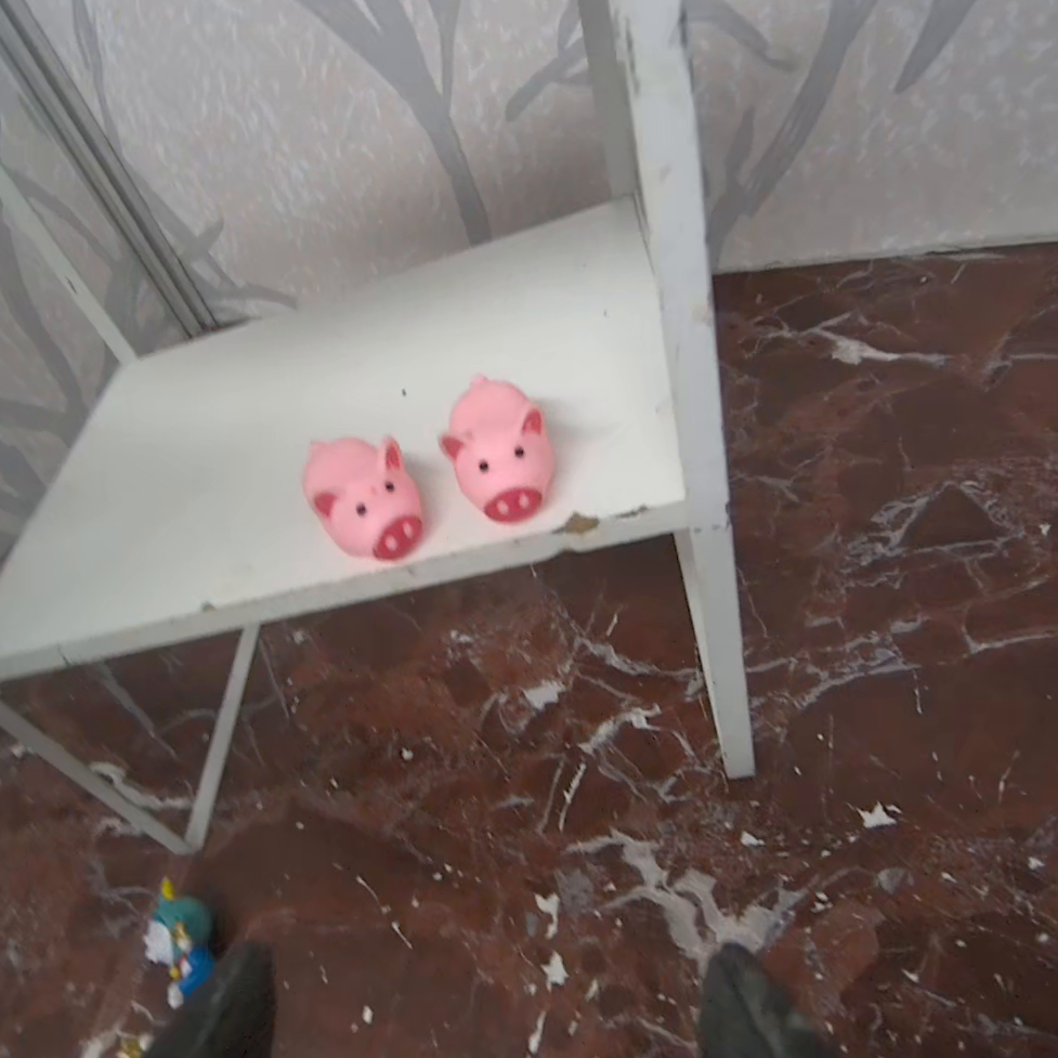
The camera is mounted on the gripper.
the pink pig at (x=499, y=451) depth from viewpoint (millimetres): 215
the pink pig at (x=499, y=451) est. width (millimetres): 38
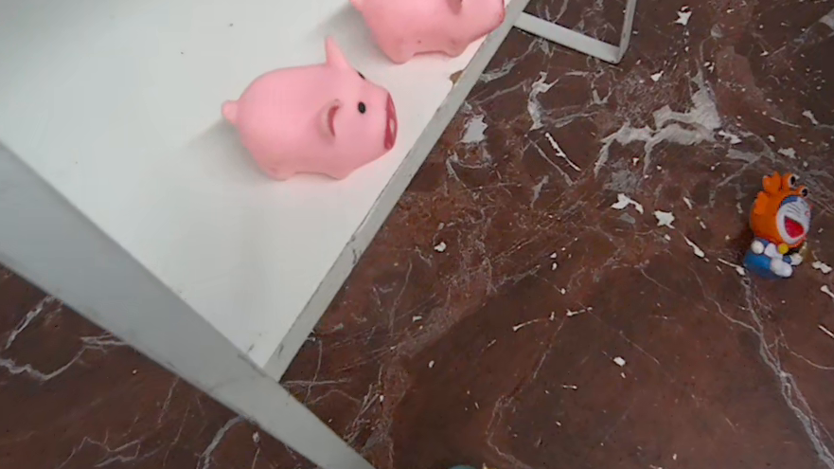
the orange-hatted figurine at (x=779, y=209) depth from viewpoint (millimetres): 323
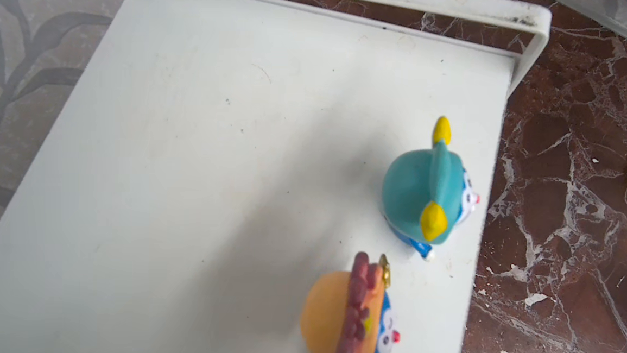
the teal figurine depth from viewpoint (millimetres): 103
